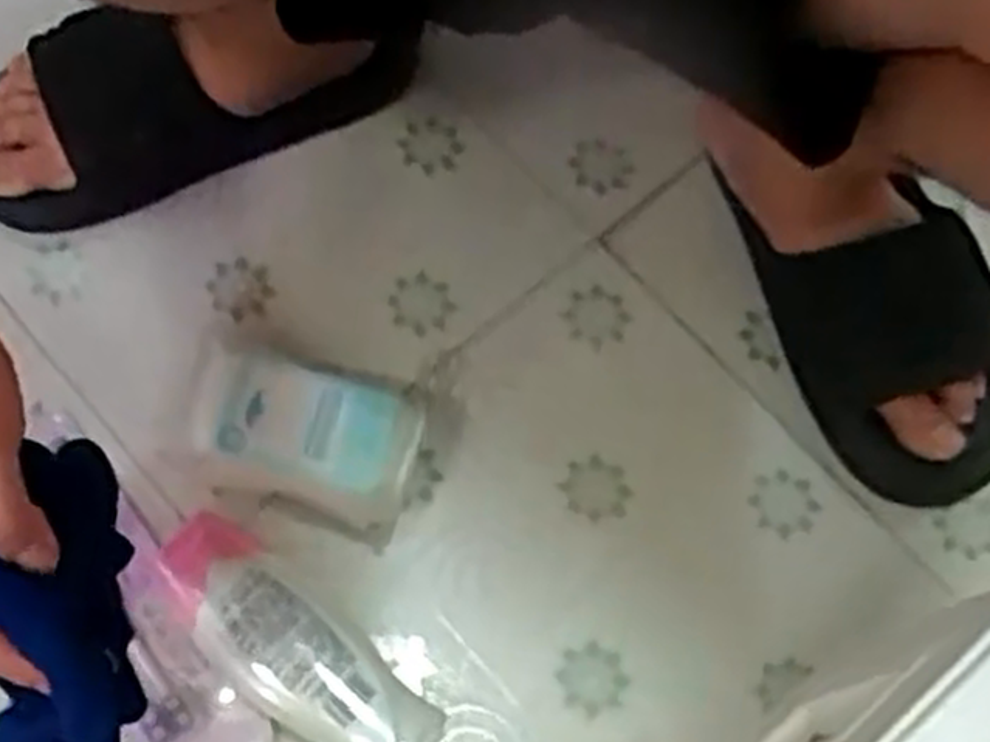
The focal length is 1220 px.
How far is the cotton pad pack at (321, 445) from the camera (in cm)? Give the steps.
Edges: (195, 396), (413, 468)
True span ≈ 12.5 cm
Apparent span = √((413 - 195)² + (468 - 396)²) = 230 px
Depth = focal length × true span / apparent span = 1220 × 12.5 / 230 = 66.3 cm
